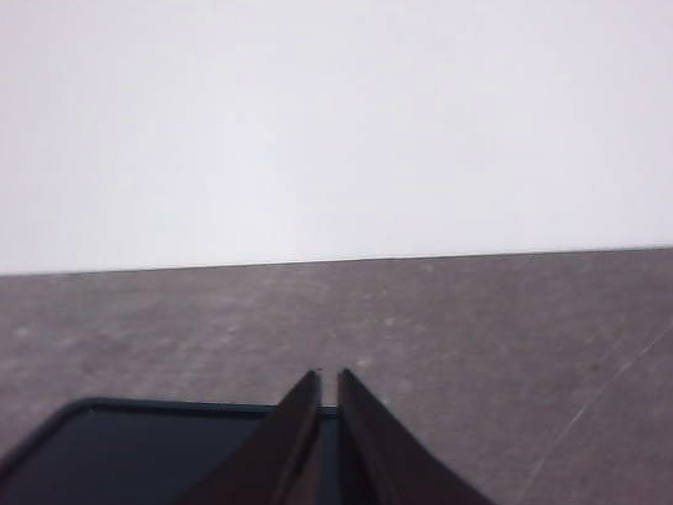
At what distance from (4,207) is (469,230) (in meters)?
0.675

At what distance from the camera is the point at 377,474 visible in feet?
0.261

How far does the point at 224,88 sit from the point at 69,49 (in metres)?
0.213

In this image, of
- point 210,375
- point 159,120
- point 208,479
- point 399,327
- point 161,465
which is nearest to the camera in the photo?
point 208,479

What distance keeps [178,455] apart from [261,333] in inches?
7.85

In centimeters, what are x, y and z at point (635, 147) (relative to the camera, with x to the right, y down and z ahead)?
(35.2, -12.4, 67.3)

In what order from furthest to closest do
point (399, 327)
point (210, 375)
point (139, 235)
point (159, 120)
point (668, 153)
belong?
point (139, 235), point (159, 120), point (668, 153), point (399, 327), point (210, 375)

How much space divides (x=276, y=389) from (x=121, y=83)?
49.2cm

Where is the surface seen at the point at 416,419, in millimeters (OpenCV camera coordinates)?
(59, 124, 418)

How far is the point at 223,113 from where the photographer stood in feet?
2.408

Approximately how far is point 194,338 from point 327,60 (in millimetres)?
370

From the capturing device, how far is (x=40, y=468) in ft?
1.295

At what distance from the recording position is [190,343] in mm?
574

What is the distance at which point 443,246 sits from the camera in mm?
752

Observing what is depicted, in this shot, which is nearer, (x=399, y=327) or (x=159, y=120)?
(x=399, y=327)

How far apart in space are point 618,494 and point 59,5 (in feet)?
2.590

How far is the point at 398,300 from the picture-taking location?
2.052ft

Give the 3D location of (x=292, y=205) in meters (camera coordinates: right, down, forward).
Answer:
(-0.059, -0.064, 0.763)

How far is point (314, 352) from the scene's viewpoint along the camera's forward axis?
528 millimetres

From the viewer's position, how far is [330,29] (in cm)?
67.8

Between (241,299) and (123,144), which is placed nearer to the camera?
(241,299)

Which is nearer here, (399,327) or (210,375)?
(210,375)

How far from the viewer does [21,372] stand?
54.9 centimetres
